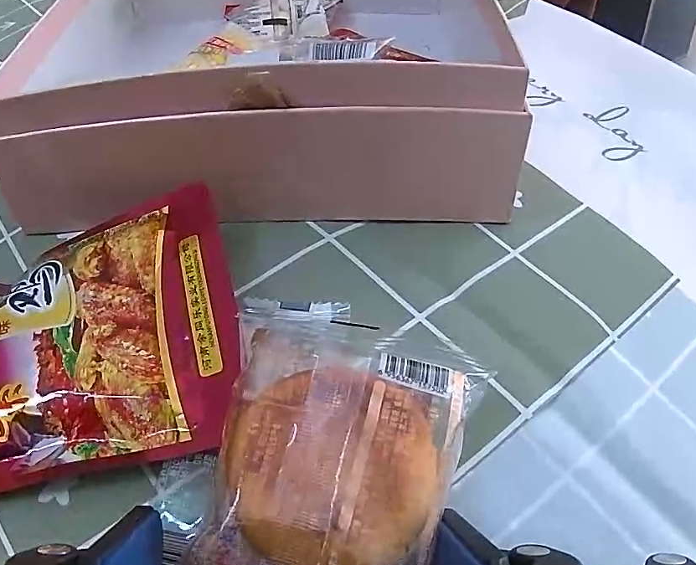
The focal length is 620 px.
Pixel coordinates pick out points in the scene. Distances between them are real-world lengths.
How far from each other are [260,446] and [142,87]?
0.131 m

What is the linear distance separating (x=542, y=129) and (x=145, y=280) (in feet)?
0.645

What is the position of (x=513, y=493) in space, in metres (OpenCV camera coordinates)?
(0.048, 0.058, 0.166)

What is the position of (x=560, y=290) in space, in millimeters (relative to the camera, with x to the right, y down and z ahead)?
(76, 1, 216)

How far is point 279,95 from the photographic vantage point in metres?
0.197

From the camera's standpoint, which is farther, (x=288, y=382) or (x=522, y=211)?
(x=522, y=211)

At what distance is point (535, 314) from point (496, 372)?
0.030 meters

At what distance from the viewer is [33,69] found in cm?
23.2

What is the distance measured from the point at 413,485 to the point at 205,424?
0.073m

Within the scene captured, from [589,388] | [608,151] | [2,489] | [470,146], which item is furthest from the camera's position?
[608,151]

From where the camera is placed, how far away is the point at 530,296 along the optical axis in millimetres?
214

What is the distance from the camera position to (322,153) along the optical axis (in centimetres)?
21.4

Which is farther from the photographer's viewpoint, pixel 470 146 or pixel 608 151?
pixel 608 151

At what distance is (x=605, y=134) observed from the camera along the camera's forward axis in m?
0.284

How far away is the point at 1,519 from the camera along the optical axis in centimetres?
15.7

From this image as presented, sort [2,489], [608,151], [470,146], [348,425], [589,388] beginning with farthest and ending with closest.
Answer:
[608,151], [470,146], [589,388], [2,489], [348,425]

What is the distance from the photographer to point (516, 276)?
8.68 inches

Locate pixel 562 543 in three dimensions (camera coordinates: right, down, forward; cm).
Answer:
(6.1, 7.0, 15.5)

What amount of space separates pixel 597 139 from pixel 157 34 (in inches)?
10.26

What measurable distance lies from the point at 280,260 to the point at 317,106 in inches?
2.26

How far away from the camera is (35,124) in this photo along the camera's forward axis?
20.0 centimetres

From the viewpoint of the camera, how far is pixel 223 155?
21.3cm

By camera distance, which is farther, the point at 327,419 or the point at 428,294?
the point at 428,294
